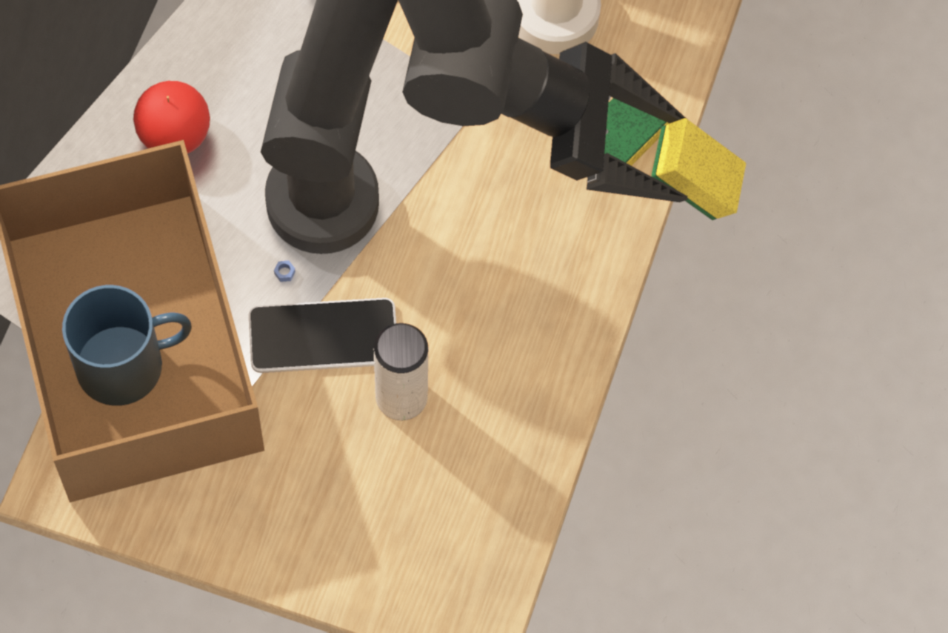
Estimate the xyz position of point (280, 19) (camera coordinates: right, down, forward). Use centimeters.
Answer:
(-21.1, -32.3, 264.8)

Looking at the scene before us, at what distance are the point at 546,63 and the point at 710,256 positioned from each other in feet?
4.512

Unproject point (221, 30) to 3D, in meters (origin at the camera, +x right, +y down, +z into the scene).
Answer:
(-0.274, -0.310, 2.641)

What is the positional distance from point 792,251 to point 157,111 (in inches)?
50.44

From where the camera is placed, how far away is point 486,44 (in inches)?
83.26

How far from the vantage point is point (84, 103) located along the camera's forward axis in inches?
136.38

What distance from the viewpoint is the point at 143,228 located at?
8.335 feet

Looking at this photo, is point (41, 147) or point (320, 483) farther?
point (41, 147)

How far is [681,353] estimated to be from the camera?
345.4cm

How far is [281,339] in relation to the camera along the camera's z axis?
8.165ft

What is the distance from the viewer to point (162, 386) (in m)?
2.470

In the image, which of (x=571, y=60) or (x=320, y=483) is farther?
(x=320, y=483)

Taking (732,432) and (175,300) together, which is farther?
(732,432)

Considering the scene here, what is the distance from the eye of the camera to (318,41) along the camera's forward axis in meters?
2.194

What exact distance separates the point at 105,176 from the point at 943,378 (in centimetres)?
144.8

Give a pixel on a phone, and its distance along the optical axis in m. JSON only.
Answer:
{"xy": [317, 334], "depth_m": 2.492}

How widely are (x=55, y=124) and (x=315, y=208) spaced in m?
0.974

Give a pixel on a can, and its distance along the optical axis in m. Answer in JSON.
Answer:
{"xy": [401, 370], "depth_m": 2.346}

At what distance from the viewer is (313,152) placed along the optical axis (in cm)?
234.4
